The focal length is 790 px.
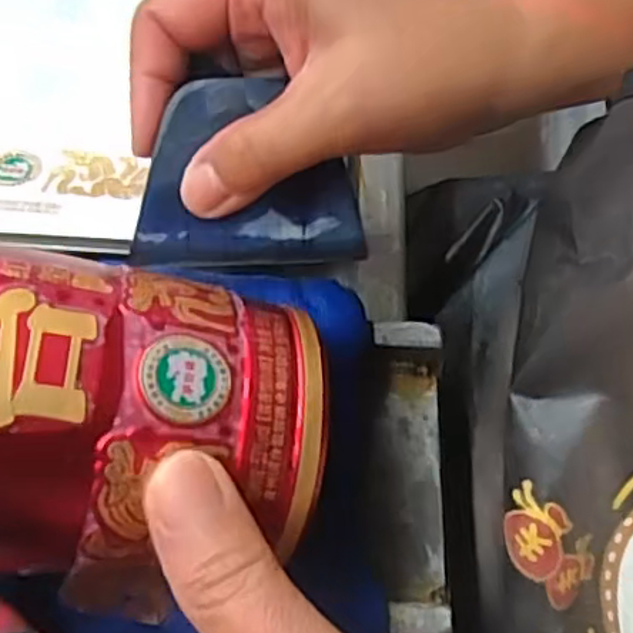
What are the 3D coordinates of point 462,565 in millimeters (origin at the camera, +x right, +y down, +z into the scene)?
(55, 94, 311)

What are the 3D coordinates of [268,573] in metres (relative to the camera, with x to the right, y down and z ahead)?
(-0.010, 0.054, 0.170)

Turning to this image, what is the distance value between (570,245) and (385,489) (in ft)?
0.341

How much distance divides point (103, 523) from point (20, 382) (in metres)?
0.038

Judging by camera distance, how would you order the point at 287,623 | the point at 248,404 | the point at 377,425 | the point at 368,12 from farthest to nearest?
the point at 377,425, the point at 368,12, the point at 248,404, the point at 287,623

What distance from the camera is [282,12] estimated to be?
23.0 cm

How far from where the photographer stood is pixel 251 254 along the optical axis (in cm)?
26.1

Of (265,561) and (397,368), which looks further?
(397,368)

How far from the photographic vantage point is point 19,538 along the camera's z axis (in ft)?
0.622

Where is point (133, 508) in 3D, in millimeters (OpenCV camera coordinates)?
(-42, 44, 186)

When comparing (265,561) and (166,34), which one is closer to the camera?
(265,561)

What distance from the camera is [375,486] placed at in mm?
282

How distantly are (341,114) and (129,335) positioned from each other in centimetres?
8.8

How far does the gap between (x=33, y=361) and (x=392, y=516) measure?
0.476 ft

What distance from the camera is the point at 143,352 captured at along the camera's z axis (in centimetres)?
19.0

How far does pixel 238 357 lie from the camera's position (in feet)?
0.660

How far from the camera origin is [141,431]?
184mm

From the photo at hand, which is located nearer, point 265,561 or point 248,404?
point 265,561

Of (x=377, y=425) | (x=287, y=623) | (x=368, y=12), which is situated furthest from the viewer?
(x=377, y=425)

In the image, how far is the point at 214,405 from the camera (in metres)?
0.192

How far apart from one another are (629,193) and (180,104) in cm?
13.5

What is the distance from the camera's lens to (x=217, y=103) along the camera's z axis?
0.810ft
